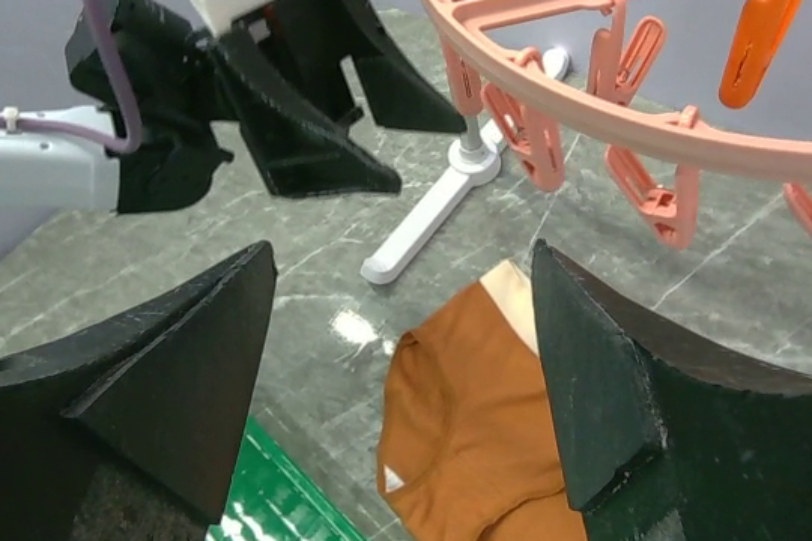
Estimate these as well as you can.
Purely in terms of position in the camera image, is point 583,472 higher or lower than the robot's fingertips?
Lower.
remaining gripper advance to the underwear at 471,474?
2 in.
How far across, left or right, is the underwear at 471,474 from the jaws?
Right 2 in.
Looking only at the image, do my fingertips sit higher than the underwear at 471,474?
Yes.
